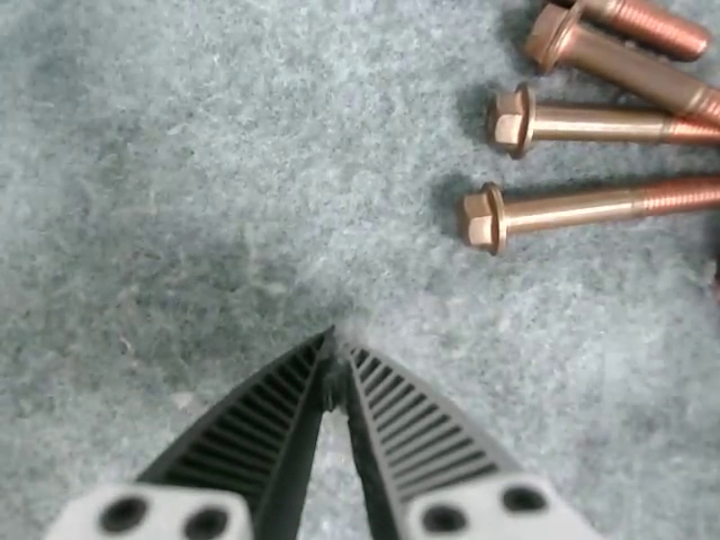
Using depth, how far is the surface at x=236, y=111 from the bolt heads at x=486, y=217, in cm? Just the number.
8
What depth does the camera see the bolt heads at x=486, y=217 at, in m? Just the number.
0.14
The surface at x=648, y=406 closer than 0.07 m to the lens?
No.
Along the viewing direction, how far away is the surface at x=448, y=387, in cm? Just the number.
15
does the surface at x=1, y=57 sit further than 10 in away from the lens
No.
